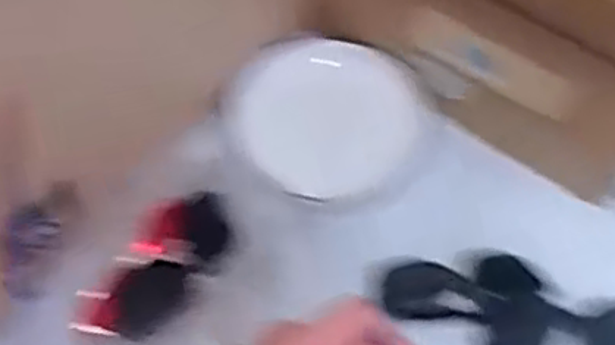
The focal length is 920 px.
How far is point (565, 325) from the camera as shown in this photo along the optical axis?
0.73 meters

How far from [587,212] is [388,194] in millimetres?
173

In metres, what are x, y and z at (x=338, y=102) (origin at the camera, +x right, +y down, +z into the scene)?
(0.028, -0.063, 0.816)

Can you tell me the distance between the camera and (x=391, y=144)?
79.5 centimetres

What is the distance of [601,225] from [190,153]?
0.35 meters

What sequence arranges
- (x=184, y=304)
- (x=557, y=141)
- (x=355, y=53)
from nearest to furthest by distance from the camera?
(x=184, y=304) < (x=557, y=141) < (x=355, y=53)

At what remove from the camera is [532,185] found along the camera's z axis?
79.0 centimetres

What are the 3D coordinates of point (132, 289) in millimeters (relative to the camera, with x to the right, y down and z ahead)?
(-133, 89, 698)

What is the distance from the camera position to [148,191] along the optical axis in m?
0.72

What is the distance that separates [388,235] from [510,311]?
0.12 metres

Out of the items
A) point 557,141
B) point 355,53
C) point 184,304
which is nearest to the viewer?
point 184,304

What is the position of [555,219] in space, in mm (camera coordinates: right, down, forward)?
(210, 40, 776)

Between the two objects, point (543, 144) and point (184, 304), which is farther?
point (543, 144)

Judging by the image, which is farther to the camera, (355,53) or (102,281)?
(355,53)

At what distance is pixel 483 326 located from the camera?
73.5 centimetres

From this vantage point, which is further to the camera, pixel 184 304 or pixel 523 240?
pixel 523 240

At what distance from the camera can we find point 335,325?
0.45m

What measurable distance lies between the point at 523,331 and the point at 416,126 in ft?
0.65

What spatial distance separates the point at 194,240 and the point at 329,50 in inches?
9.15

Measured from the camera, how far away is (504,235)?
76.4 cm

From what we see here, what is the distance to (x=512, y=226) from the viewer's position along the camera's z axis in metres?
0.77

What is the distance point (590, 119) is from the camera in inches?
28.78

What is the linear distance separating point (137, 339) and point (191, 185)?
0.411 ft
